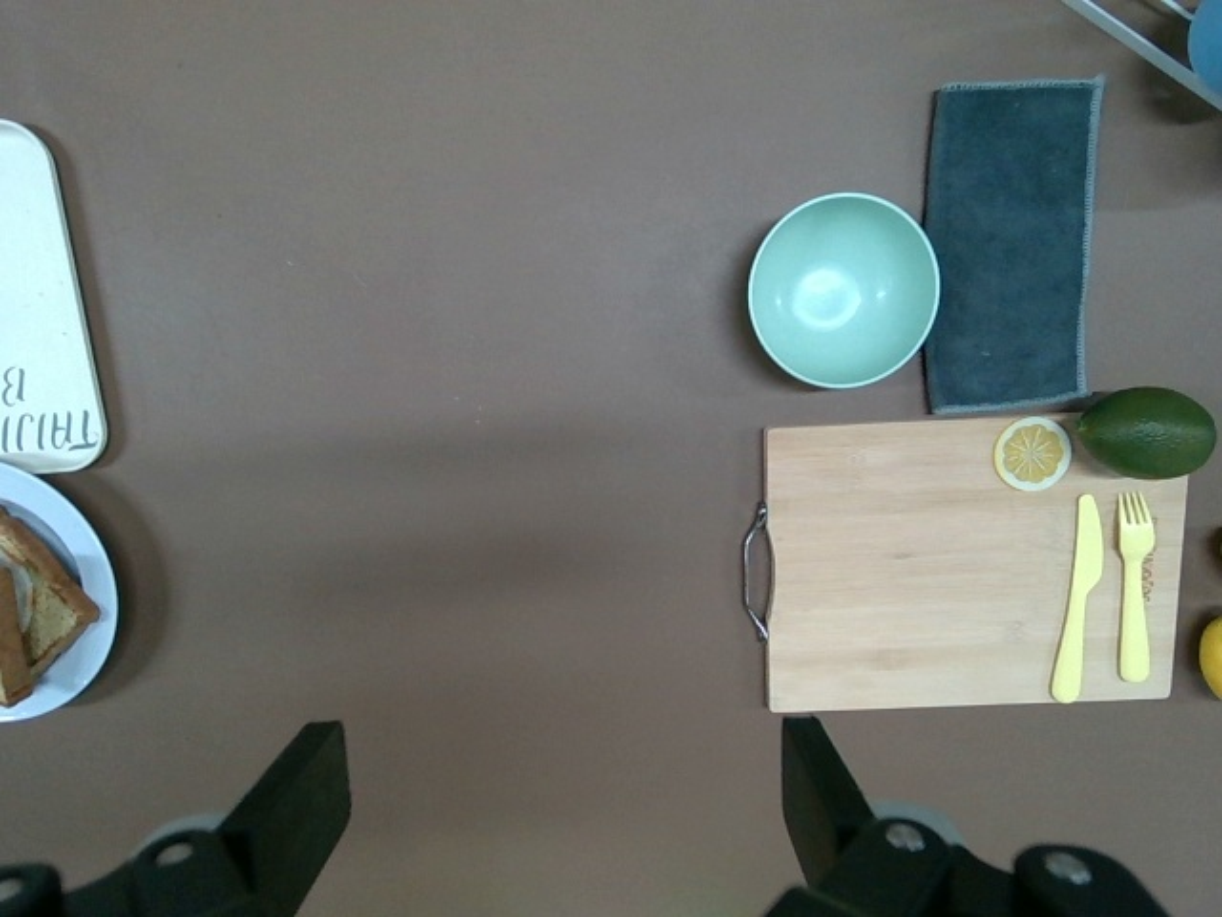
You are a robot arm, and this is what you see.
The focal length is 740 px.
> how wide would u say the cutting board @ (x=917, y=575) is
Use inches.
That'd be about 12.8in.
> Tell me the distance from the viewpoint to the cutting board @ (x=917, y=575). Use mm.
Around 587mm.
